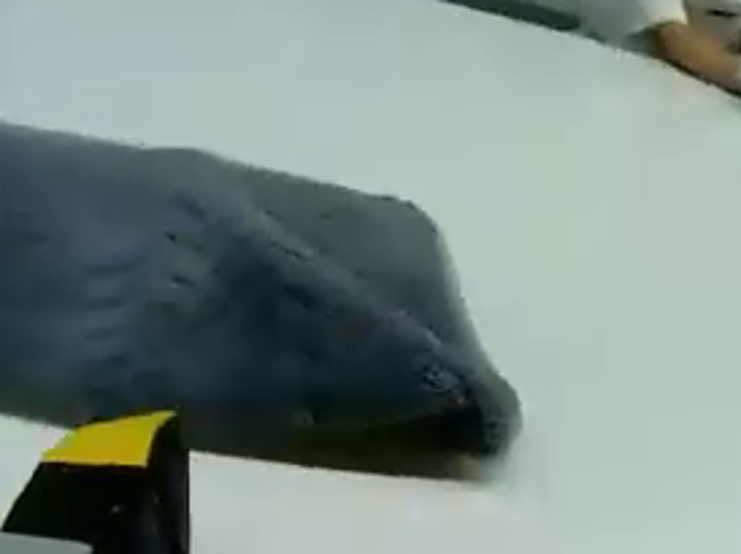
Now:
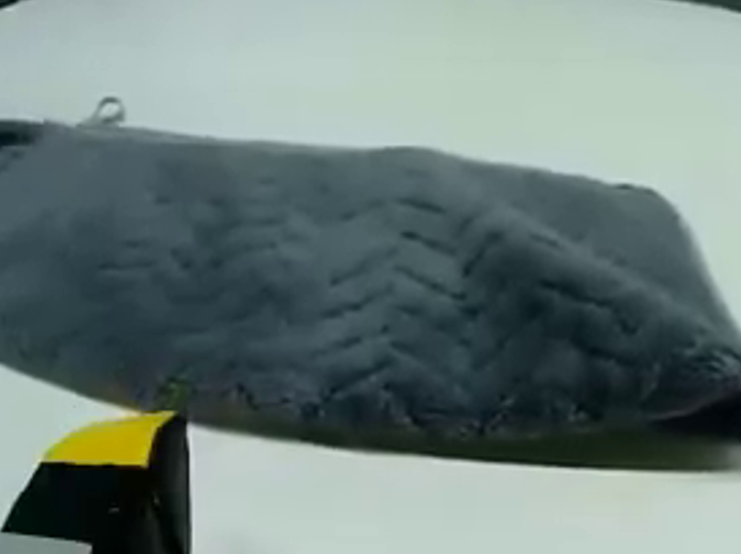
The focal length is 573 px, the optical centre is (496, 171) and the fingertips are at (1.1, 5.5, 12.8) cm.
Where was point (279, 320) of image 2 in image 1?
[49, 310]
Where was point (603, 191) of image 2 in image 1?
[361, 202]
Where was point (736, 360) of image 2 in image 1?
[453, 376]
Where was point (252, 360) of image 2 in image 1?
[23, 348]
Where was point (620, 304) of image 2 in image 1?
[349, 314]
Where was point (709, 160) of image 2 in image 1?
[494, 176]
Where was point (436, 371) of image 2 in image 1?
[180, 368]
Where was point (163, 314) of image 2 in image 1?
out of view
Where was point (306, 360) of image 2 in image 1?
[69, 351]
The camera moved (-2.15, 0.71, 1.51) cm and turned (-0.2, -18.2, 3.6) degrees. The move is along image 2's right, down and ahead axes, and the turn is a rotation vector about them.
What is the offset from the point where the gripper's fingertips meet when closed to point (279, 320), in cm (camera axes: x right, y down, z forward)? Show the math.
Match in image 1: (49, 310)
Lens distortion: too large to triangulate
Depth by eye: about 16.9 cm
Right of the camera: about -6.9 cm
Down from the camera: about 4.8 cm
Offset = (right, down, depth) - fingertips = (-6.9, 4.8, 16.9) - (1.1, 5.5, 12.8) = (-8.0, -0.7, 4.1) cm
Between the fingers? no
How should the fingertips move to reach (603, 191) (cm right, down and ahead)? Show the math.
Match in image 1: (361, 202)
Lens distortion: too large to triangulate
Depth by eye: about 24.4 cm
Right of the camera = (x - centre x) * depth / focal length = (603 - 496) * 24.4 / 573 = 4.6 cm
Down from the camera = (y - centre y) * depth / focal length = (191 - 171) * 24.4 / 573 = 0.9 cm
Offset = (right, down, depth) - fingertips = (4.6, 0.9, 24.4) - (1.1, 5.5, 12.8) = (3.5, -4.6, 11.6) cm
Between the fingers? no
